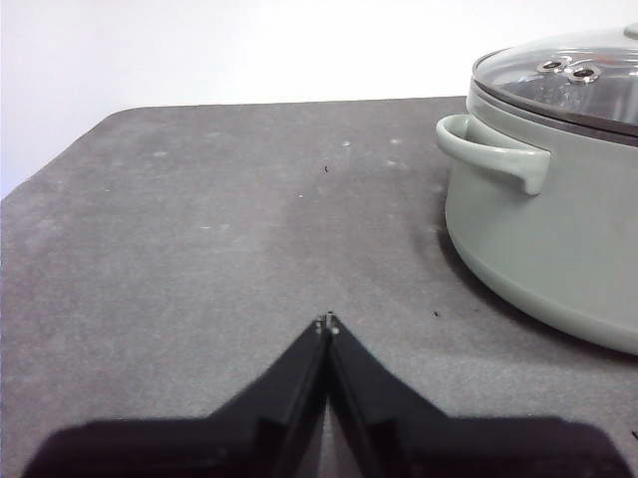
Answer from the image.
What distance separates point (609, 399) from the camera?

245 mm

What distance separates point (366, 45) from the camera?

731 mm

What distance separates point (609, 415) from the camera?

237 mm

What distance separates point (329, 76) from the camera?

754 mm

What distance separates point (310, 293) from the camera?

333 mm

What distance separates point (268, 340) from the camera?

294 mm

